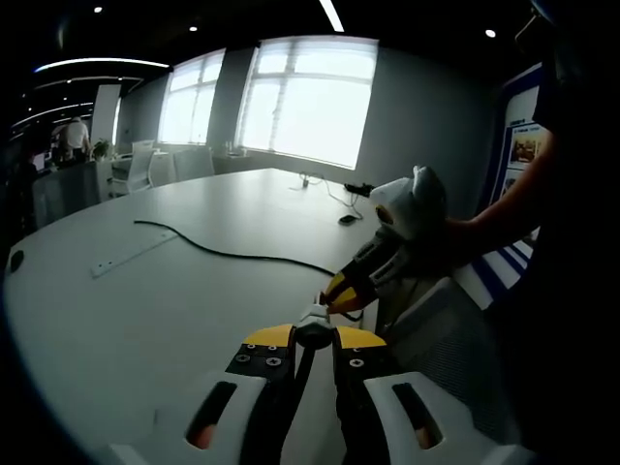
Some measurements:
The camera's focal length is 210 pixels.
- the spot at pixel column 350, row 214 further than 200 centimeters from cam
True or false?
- False
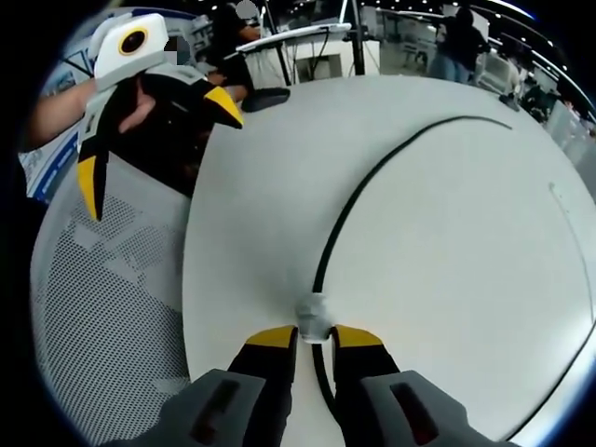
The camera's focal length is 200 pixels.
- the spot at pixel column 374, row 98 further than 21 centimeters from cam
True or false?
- True
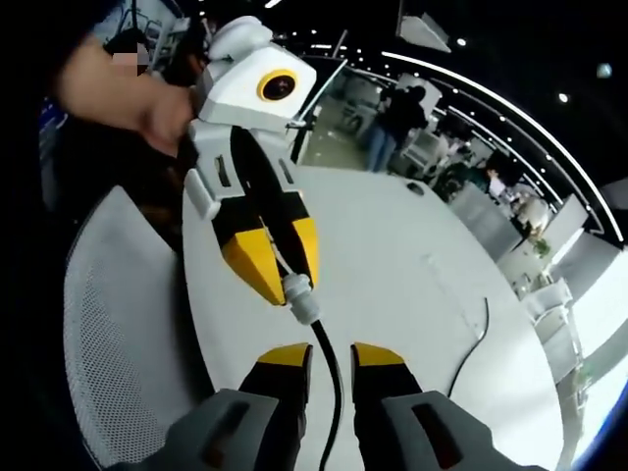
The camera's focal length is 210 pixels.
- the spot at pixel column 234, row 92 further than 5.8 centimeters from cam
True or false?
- True
